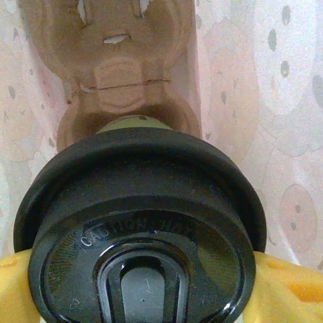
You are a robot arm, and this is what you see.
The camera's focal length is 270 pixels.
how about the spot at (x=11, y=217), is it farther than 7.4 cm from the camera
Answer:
Yes
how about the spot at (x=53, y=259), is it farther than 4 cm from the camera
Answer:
Yes
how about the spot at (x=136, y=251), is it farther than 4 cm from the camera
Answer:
Yes
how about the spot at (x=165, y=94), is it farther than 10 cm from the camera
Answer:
Yes
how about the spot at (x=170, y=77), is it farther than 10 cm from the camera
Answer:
Yes
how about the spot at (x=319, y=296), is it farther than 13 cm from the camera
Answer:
No
